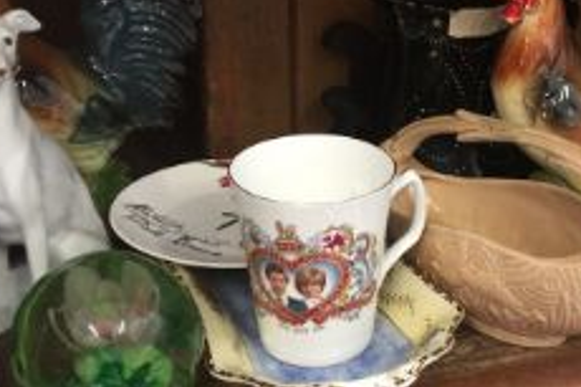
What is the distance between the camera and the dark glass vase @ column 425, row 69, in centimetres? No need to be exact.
89 cm

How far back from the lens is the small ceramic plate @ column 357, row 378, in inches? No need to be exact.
31 in

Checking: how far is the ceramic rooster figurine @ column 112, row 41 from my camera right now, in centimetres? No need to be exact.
86 cm

